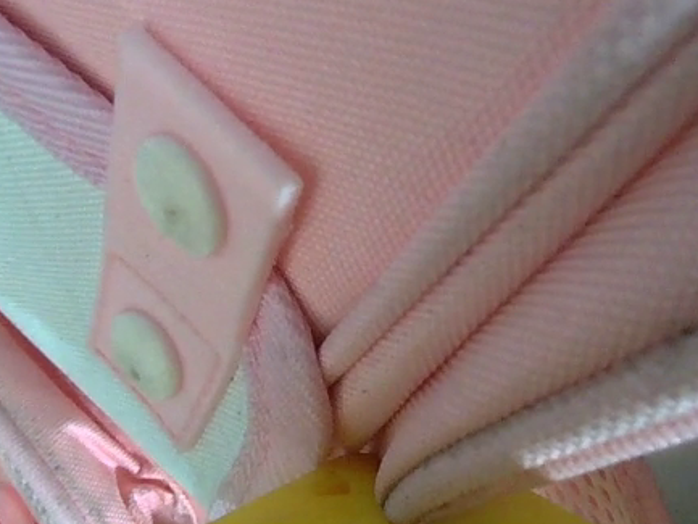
From where the picture was taken, the point at (x=474, y=389) is about 6.3 centimeters away.
Relative to the camera, the point at (x=434, y=379) sits at a depth of 7.0 centimeters.
Between the point at (x=386, y=287) and the point at (x=613, y=55), the one that comes first in depth is the point at (x=613, y=55).
The point at (x=457, y=481) has a depth from the camera of 6.4 centimeters.
Of the pair the point at (x=336, y=365) and the point at (x=529, y=189), the one farther out is the point at (x=336, y=365).
Between the point at (x=457, y=481) and the point at (x=336, y=365), the distance is 2.1 centimeters.
In the real scene, the point at (x=434, y=379) and the point at (x=613, y=55) are separated by 3.9 centimeters, point to point.
